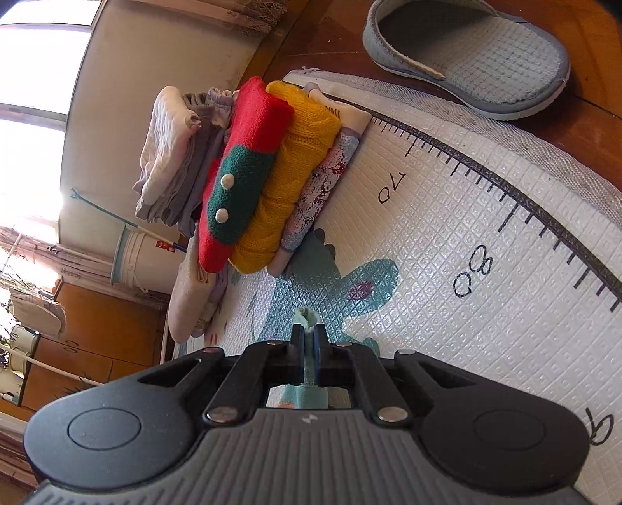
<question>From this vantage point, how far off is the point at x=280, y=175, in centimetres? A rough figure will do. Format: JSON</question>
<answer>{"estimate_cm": 25}</answer>
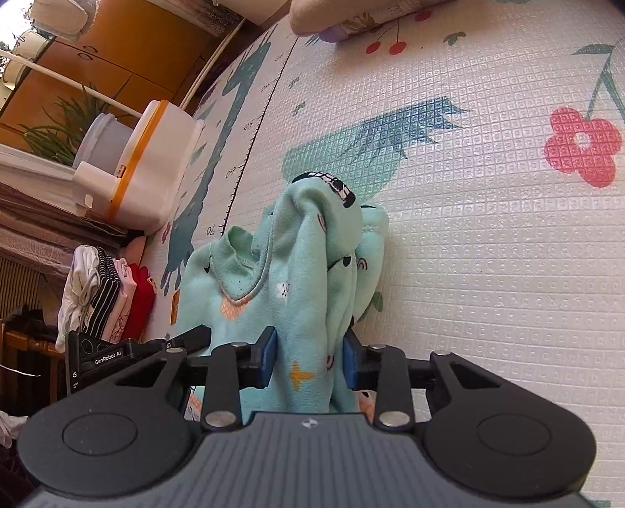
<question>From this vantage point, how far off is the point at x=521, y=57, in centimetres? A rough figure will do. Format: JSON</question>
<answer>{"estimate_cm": 15}</answer>
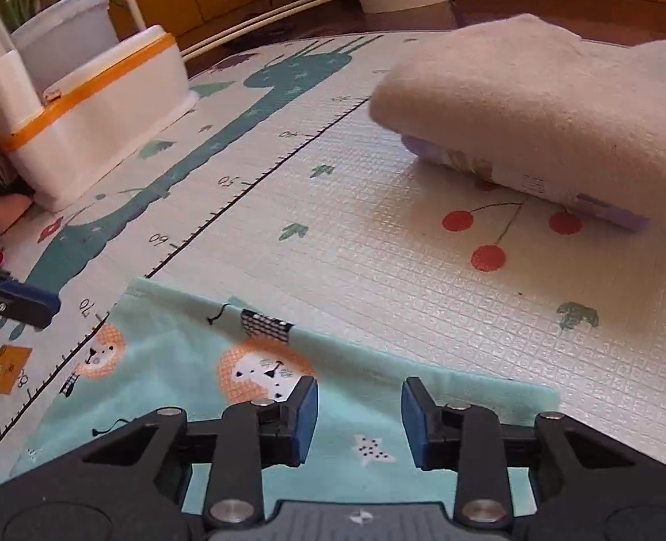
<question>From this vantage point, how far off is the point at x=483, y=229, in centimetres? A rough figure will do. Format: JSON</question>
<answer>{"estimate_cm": 29}</answer>
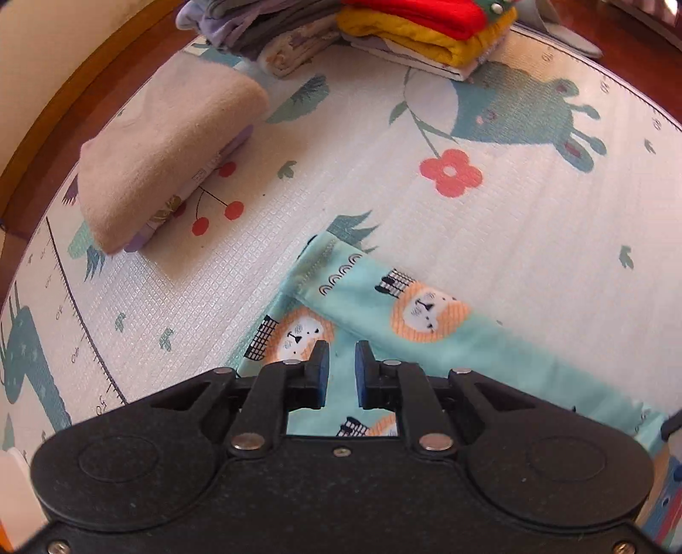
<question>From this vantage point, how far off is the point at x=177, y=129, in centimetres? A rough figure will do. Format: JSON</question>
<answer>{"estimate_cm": 27}</answer>
